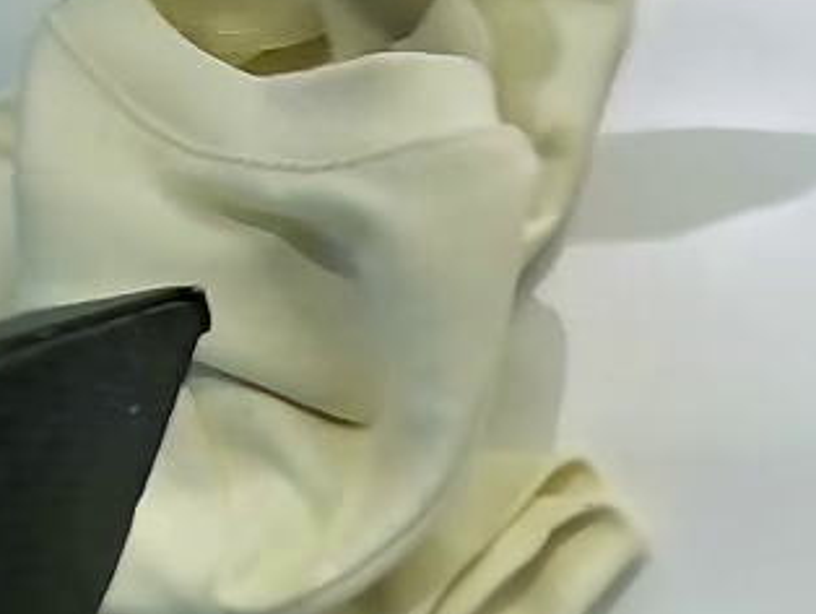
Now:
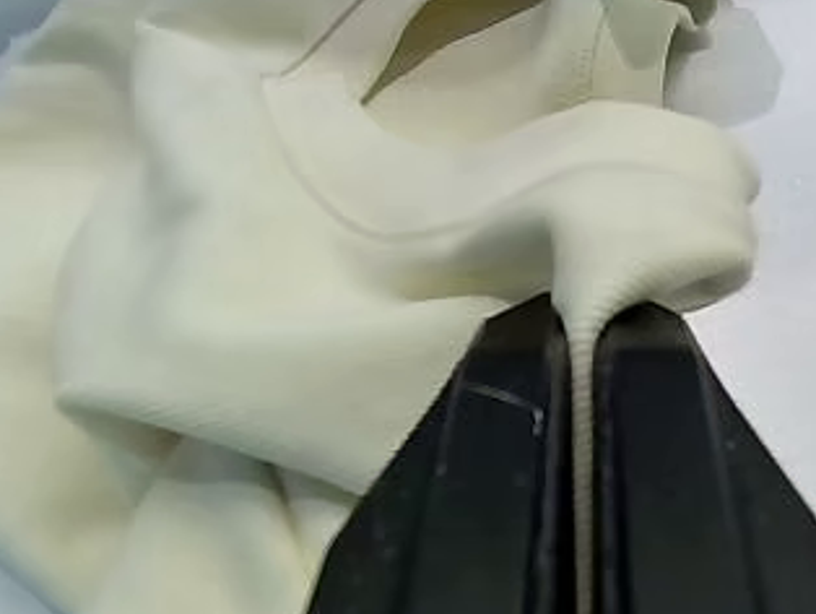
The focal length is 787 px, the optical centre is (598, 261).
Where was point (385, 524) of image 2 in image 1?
on the gripper
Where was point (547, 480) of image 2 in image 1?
on the gripper
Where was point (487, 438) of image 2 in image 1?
on the gripper
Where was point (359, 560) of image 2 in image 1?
on the gripper
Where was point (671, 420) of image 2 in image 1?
on the gripper
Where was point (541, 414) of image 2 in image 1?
on the gripper
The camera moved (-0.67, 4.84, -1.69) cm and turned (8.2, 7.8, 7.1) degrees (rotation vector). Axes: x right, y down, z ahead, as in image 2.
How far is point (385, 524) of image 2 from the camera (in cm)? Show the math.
In image 1: it moves with the camera, so can't triangulate
Estimated depth ≈ 6.3 cm
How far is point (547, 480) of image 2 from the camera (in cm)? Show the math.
In image 1: it moves with the camera, so can't triangulate
Estimated depth ≈ 6.5 cm
